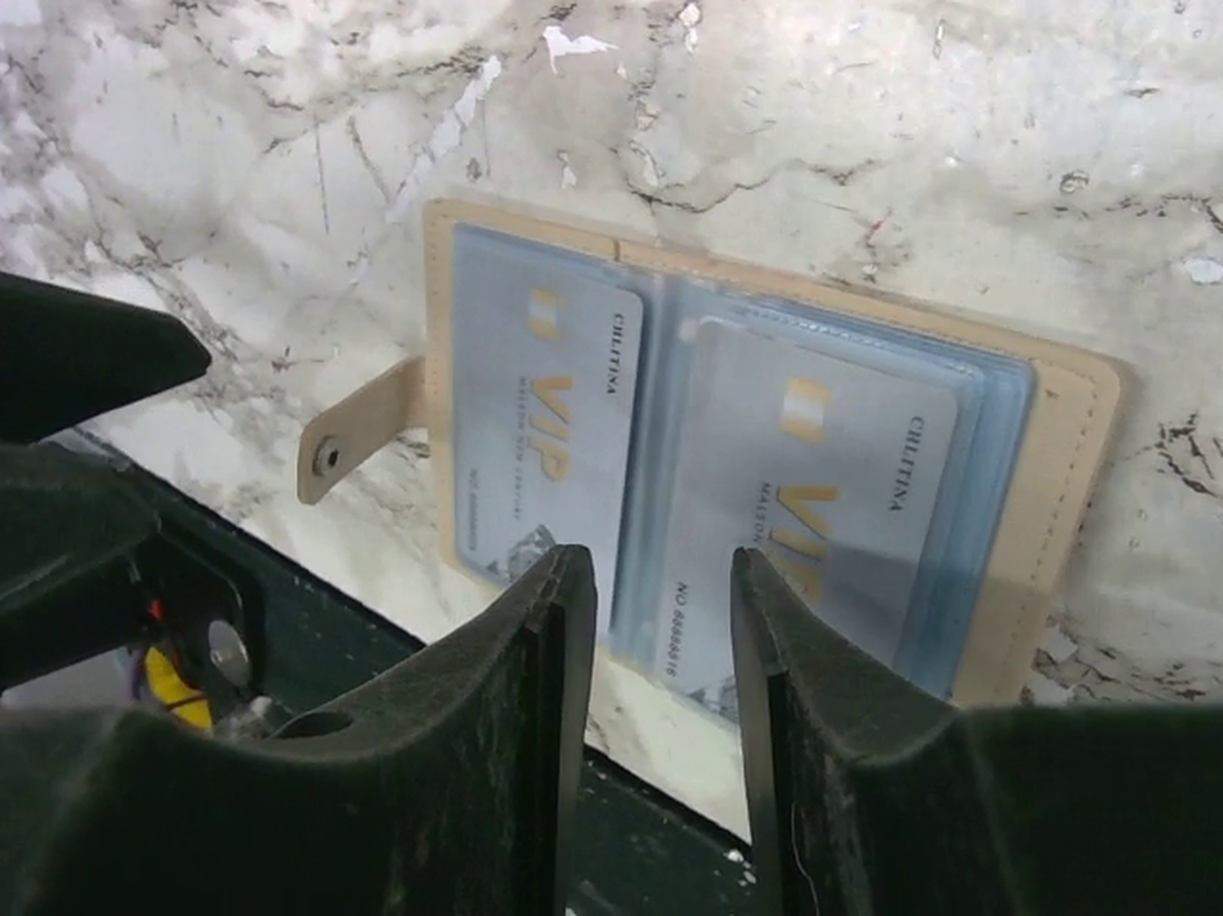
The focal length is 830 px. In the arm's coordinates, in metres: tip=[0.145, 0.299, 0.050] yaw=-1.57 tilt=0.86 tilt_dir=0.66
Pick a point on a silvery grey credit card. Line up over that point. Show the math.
Silvery grey credit card: at (817, 435)
Spot straight below the gripper: (749, 524)
Offset right in the image: about 0.015 m
Offset up in the image: about 0.020 m
Image right, in the arm's axes = (cos(yaw), sin(yaw)) = (cos(-1.57), sin(-1.57)) = (0.001, -1.000)
Image up, in the arm's axes = (-sin(yaw), cos(yaw)) = (1.000, 0.001)
Move = offset right * image right + offset up * image up = 0.015 * (0.001, -1.000) + 0.020 * (1.000, 0.001) = (0.020, -0.015) m
Goal = tip + move = (0.145, 0.299) + (0.020, -0.015) = (0.165, 0.284) m
Distance to move = sqrt(0.020^2 + (-0.015)^2) = 0.025 m
Lined up before moving (within 0.02 m)? 0.025 >= 0.02, so no
